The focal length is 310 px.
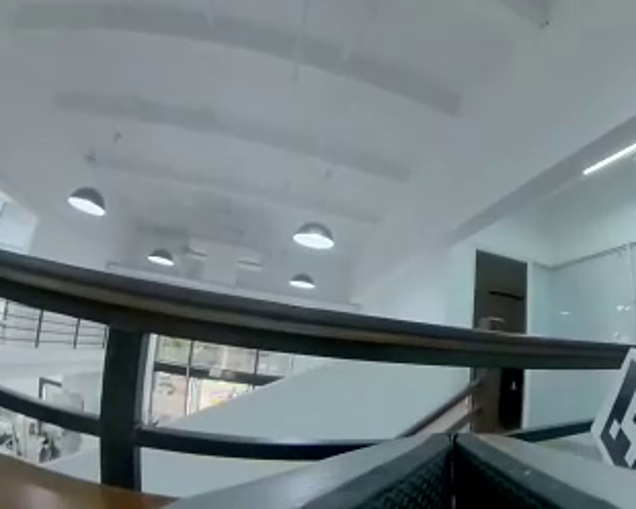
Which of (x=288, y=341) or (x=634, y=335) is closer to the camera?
(x=288, y=341)

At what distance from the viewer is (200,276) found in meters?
8.737

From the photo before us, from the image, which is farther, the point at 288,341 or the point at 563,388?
the point at 563,388

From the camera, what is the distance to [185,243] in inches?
343.99

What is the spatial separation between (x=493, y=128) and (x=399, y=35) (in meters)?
1.525

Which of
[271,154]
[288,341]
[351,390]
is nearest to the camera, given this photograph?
[288,341]

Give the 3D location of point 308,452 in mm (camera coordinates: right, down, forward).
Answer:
(-37, 324, 481)

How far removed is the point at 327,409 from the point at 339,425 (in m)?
0.160

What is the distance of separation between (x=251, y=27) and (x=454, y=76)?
2.533 m

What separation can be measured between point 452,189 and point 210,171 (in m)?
5.044

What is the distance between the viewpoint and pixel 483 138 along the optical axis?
10.343 ft

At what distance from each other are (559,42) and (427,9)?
4.571 feet

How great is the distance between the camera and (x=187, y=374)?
859.4 centimetres

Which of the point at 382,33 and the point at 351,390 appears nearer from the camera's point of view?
the point at 351,390

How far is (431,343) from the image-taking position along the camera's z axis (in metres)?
0.516

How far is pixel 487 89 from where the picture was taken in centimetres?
328.7

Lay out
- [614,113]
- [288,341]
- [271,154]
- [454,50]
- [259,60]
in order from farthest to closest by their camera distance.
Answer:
[271,154] → [259,60] → [454,50] → [614,113] → [288,341]

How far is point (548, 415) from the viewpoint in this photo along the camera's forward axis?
11.195ft

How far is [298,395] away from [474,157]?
10.241 ft

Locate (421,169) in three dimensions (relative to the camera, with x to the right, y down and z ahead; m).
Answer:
(1.677, -1.503, 5.099)

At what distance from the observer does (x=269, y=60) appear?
4008 millimetres

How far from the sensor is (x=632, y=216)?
2757mm

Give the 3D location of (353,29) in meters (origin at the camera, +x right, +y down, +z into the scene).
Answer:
(0.209, -2.569, 3.299)
